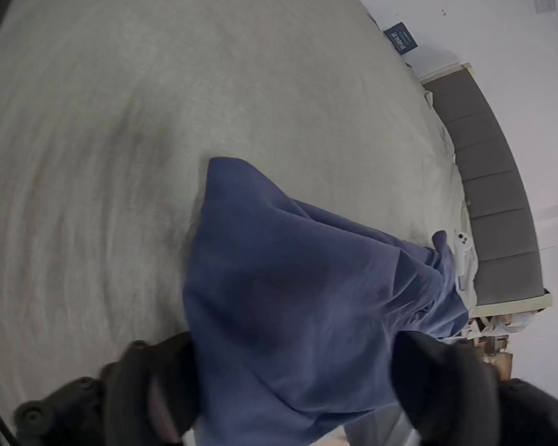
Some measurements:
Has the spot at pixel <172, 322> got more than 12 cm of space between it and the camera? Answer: No.
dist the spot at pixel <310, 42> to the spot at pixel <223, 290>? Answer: 26.6 cm.
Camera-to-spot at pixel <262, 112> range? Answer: 14.5 cm.
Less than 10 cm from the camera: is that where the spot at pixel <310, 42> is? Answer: No.
